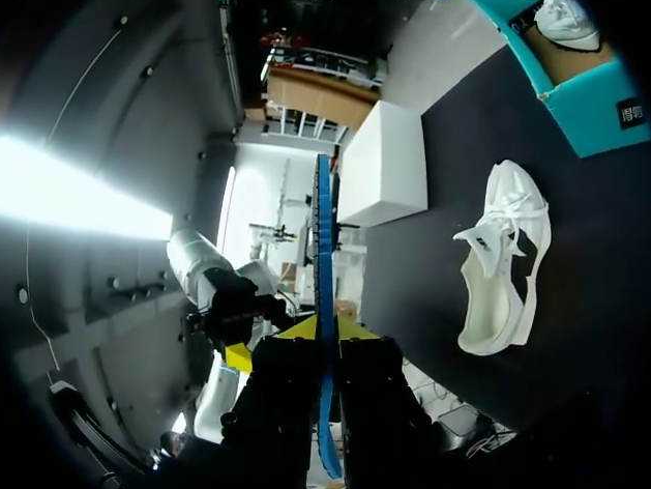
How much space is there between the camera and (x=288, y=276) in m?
4.286

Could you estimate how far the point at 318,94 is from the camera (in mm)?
2725

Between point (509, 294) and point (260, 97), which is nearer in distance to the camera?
point (509, 294)

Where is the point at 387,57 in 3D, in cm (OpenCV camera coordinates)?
(94.8, -284.8, 234.2)

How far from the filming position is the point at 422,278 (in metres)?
0.507

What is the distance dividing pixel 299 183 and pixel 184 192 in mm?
2527

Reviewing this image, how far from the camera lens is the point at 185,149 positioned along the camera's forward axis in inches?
129.58

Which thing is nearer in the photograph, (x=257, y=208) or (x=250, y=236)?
(x=250, y=236)

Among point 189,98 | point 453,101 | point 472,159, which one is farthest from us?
point 189,98

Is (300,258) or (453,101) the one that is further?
(300,258)

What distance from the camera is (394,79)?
2.170 meters

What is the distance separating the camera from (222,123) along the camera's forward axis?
3.990 meters

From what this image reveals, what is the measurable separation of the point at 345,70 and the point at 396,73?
80.4cm

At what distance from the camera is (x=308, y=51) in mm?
2276

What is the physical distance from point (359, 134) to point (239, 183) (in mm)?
4500

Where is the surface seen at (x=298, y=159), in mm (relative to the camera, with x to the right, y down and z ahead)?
(-621, -1952, 4729)

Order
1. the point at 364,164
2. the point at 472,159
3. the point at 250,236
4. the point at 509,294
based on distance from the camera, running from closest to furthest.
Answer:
the point at 509,294, the point at 472,159, the point at 364,164, the point at 250,236

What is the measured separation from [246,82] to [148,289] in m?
4.674

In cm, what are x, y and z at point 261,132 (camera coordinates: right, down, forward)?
(-151.7, -262.4, 450.9)

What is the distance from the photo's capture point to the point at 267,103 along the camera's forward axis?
3.500m

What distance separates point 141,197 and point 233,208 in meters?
2.291

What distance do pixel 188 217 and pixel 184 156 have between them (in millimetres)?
1372

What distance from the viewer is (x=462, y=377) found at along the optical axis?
308 millimetres
